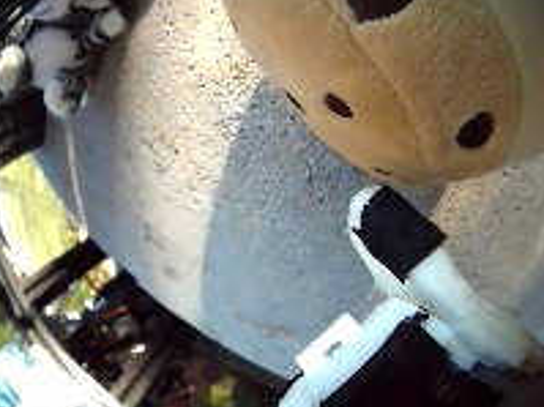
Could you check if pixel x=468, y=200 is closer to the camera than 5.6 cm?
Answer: No.
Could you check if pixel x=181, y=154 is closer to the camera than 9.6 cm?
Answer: No.
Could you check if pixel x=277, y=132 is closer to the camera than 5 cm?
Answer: No.
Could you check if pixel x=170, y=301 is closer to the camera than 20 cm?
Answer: No.
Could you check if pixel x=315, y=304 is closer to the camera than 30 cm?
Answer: Yes.
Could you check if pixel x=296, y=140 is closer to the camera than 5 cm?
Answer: No.
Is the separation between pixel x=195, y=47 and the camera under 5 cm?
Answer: No.
